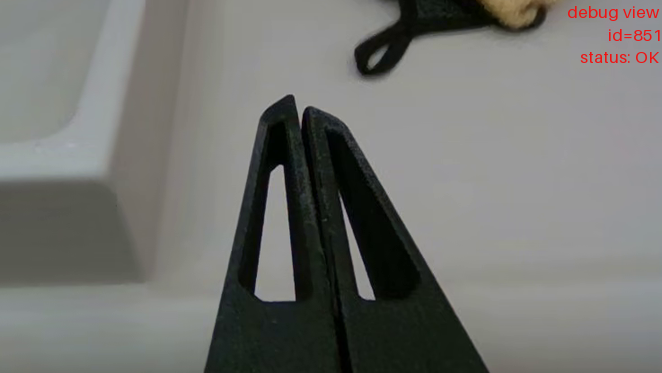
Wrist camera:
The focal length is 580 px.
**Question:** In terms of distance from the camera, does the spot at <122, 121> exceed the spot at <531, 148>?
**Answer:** No

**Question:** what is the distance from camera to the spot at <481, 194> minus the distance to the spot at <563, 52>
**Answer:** Around -6.6 centimetres

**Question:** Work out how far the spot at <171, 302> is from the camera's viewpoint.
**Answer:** Around 20.1 centimetres

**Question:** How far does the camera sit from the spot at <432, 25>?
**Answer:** Around 32.0 centimetres

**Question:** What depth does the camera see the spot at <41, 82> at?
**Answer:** Around 31.2 centimetres

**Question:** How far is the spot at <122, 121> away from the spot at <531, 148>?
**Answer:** Around 18.0 centimetres

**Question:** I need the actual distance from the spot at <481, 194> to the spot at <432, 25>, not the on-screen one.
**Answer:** Around 11.3 centimetres

